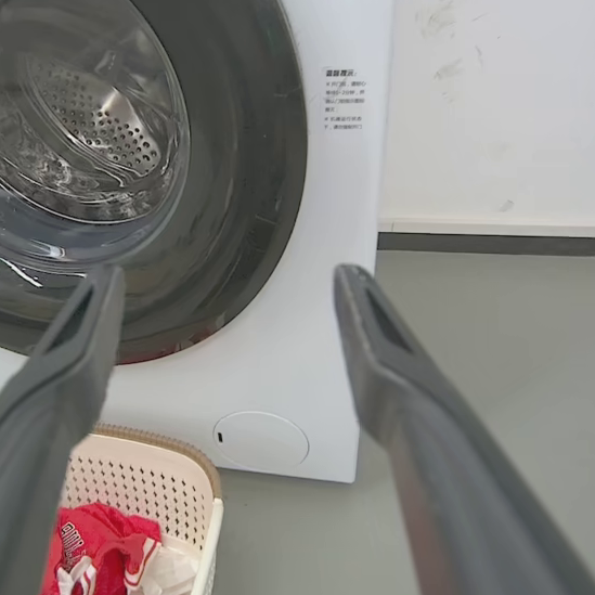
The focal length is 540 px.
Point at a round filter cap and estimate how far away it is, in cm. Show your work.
Pixel: (261, 437)
Edge pixels: (216, 436), (308, 447)
Size in pixels = √((308 - 216)² + (447 - 436)²) = 93 px
True size ≈ 11.1 cm
Distance = focal length × true size / size in pixels = 540 × 11.1 / 93 = 64.5 cm
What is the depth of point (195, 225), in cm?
47.3
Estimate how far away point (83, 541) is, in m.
0.584
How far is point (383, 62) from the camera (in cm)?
39.0
